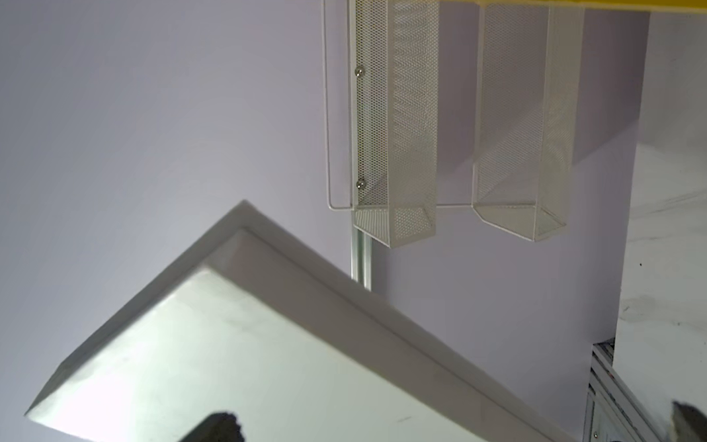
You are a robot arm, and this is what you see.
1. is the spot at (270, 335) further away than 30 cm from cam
Nope
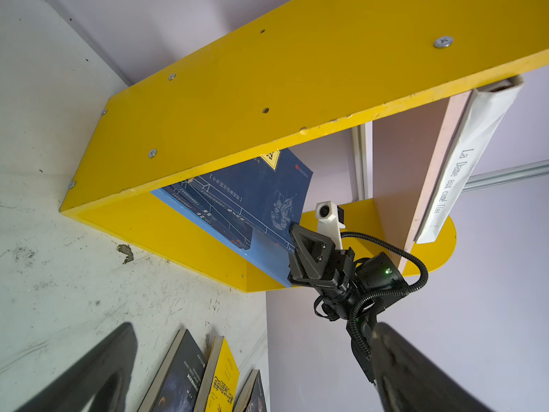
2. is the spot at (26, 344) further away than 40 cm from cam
Nope
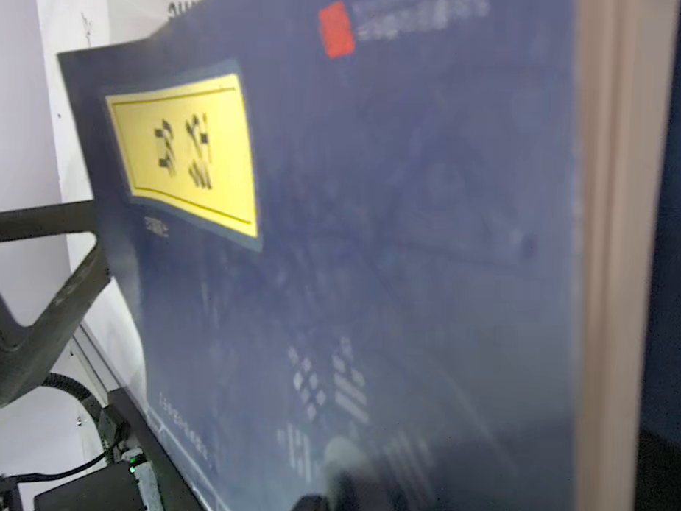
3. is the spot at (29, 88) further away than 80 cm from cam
Nope
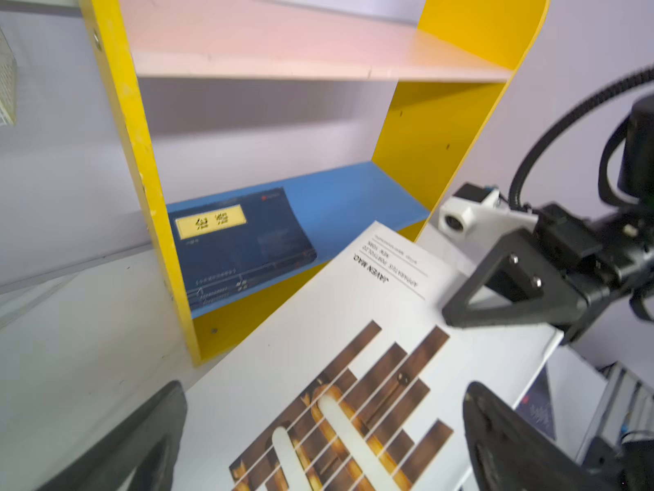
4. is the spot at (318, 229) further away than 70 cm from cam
Nope
